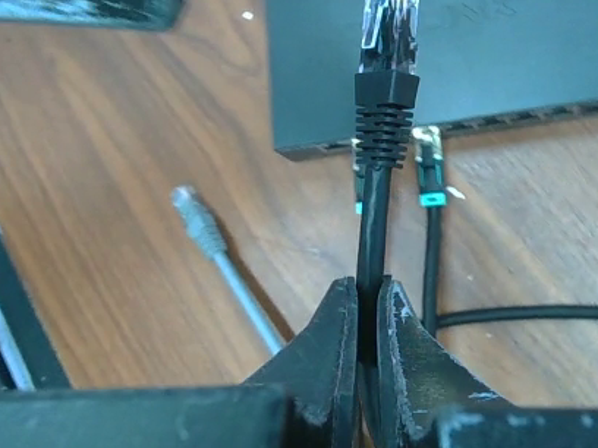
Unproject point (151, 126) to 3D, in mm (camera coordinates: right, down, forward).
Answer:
(-81, -54, 332)

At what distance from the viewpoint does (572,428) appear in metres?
0.032

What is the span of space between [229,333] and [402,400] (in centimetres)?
22.8

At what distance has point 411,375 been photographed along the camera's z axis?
0.287 feet

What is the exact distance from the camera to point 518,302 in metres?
0.247

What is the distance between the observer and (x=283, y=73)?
0.278m

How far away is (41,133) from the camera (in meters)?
0.361

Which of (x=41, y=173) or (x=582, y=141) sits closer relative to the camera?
(x=582, y=141)

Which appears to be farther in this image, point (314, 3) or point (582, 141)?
point (314, 3)

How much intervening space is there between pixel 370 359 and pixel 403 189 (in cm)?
15.4

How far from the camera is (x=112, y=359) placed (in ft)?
1.055

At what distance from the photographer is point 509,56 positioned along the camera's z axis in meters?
0.238

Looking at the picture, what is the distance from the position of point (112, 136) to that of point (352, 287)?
243mm

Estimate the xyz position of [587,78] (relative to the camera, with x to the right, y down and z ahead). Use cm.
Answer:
(11.9, -6.0, 22.5)

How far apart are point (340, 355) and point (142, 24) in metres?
0.059

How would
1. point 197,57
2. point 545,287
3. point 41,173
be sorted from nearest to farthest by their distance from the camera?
point 545,287
point 197,57
point 41,173

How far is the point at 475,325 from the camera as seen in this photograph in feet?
0.830

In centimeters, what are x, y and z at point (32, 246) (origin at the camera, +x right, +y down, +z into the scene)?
(-15.1, 1.3, 35.2)

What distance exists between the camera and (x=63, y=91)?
35.9 centimetres

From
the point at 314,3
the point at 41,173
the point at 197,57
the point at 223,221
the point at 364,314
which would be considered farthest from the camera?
the point at 41,173

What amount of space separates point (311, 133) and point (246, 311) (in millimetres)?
92

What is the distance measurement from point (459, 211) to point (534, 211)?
0.111ft
